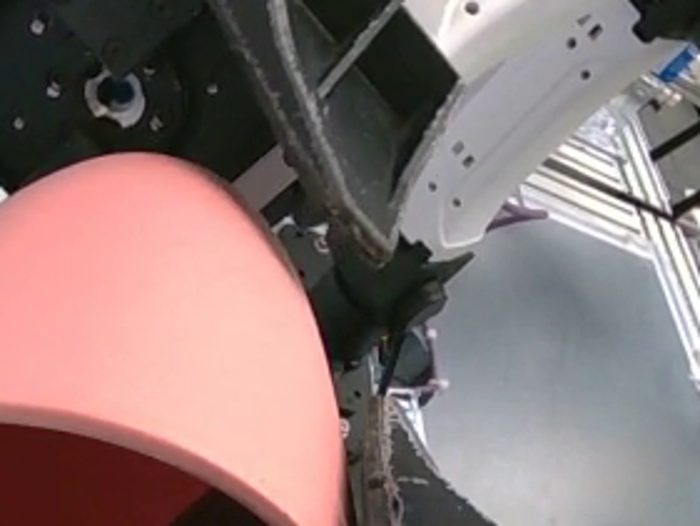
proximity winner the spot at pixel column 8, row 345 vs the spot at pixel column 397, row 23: the spot at pixel column 8, row 345
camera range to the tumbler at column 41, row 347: 10 cm
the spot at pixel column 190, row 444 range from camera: 9 cm
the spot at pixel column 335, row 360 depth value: 69 cm
